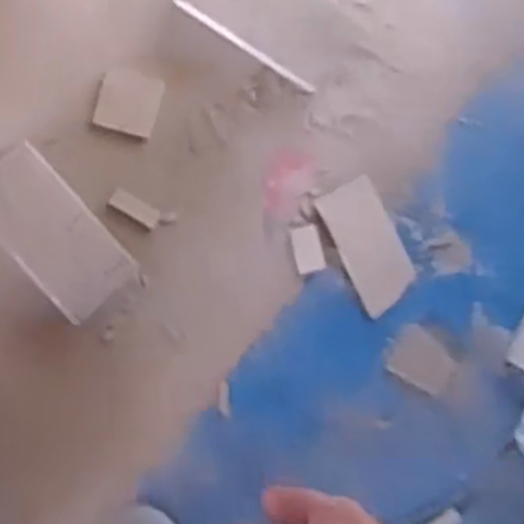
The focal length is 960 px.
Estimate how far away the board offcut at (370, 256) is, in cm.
114.5
